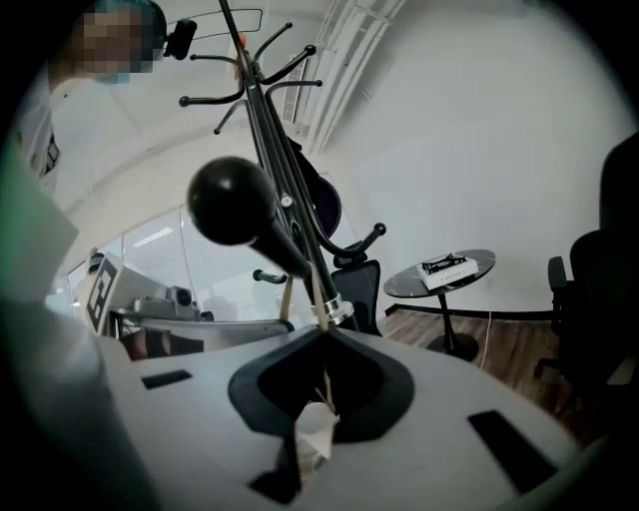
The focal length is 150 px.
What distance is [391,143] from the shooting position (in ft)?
4.491

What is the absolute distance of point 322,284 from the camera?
0.155 m

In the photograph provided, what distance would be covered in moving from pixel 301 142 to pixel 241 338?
282.5cm

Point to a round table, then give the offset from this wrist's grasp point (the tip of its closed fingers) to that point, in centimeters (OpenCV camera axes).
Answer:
(407, 285), offset (55.3, 15.6, 78.0)

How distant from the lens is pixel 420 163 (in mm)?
1175

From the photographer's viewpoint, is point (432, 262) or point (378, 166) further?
point (378, 166)

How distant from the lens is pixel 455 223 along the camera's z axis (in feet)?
3.486

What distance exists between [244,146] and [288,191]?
2.540 m

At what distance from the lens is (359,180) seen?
2.057 metres

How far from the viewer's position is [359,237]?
2.153m

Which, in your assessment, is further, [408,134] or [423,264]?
[408,134]

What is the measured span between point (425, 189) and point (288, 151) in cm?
157.0

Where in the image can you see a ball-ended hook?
(231, 201)

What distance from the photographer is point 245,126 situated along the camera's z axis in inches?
72.06

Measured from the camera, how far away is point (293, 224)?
0.145m

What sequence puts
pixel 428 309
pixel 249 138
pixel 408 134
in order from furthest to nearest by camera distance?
pixel 249 138 > pixel 428 309 > pixel 408 134

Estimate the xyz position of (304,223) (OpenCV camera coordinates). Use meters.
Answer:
(-0.019, -0.031, 0.151)

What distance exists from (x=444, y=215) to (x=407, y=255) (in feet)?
2.182

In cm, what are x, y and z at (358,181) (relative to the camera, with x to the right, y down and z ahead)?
(53.1, -107.1, 207.4)
